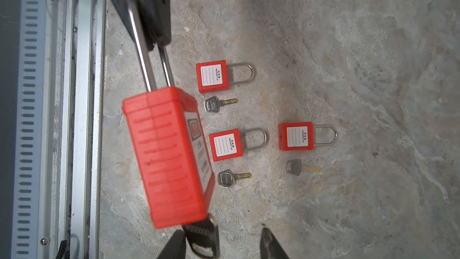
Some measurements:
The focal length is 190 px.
Q: Is it wrong to say the small key at (213, 104) isn't to the left of the padlock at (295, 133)?
A: Yes
Q: Suppose each object is pasted where the other one was. Is the padlock now to the right or left of the small key at (213, 104)?
A: Left
